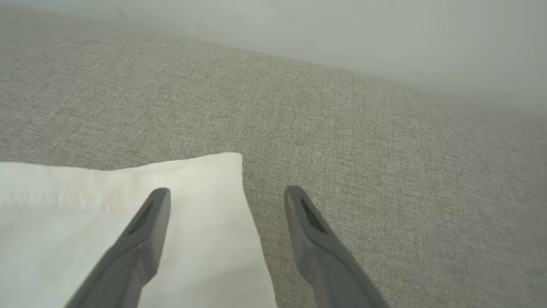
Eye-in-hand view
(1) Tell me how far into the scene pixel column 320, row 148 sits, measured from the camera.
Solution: 0.151 metres
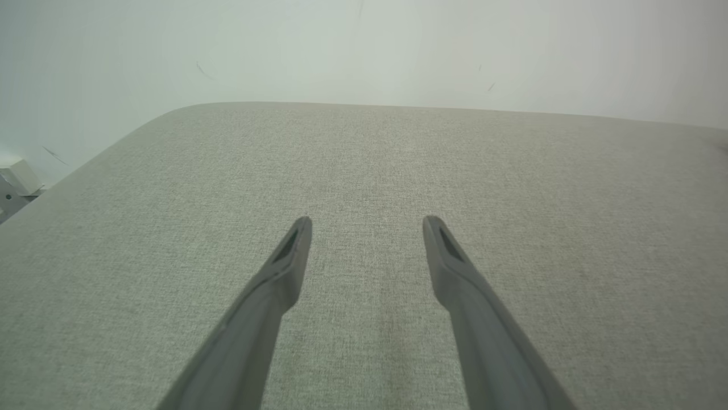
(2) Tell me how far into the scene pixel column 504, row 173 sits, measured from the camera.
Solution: 0.267 metres
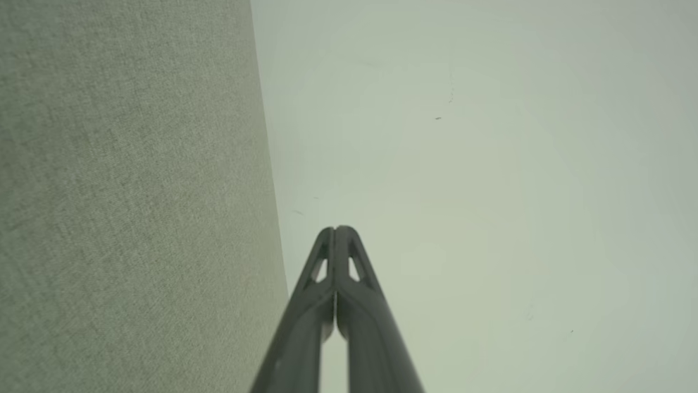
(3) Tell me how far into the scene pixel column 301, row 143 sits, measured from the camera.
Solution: 0.572 metres
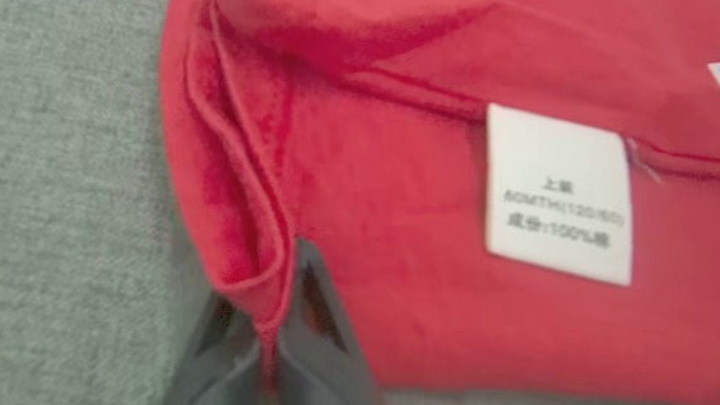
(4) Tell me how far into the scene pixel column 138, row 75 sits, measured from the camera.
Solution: 0.120 metres
